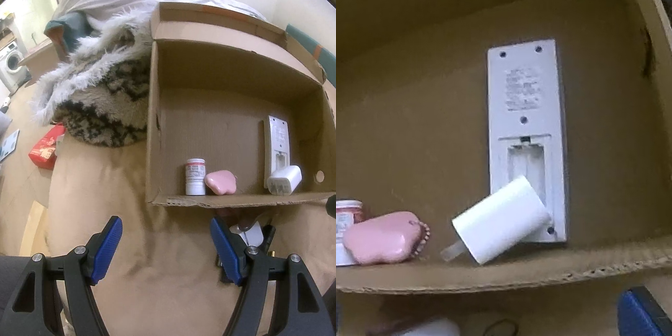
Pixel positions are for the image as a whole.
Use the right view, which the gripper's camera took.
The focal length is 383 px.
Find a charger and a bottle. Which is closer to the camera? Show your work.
Charger: pixel (498, 227), depth ≈ 18.0 cm
Bottle: pixel (338, 229), depth ≈ 26.2 cm
Comparison: 18.0 < 26.2
Closer to the camera: charger
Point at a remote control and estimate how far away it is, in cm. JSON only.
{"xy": [525, 118], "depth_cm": 22.1}
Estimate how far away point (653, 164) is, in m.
0.205
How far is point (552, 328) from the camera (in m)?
0.202
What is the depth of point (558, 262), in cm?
15.8
